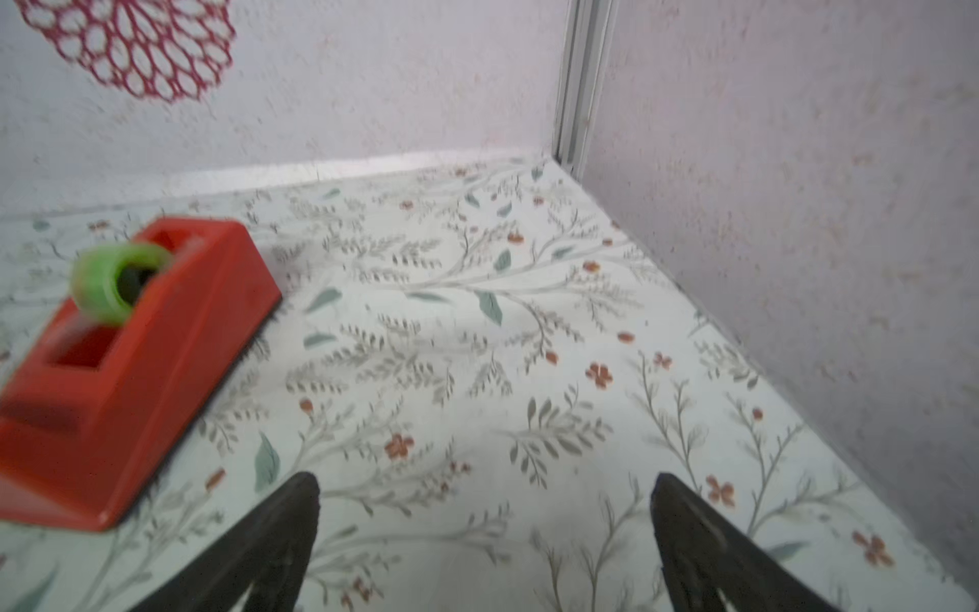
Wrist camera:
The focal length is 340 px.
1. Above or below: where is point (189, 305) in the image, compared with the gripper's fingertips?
above
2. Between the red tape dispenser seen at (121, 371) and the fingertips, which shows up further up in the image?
the red tape dispenser seen at (121, 371)
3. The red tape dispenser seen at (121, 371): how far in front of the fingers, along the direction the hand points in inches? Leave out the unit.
2.6
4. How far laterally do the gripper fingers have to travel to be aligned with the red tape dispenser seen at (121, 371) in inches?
6.5 to the left
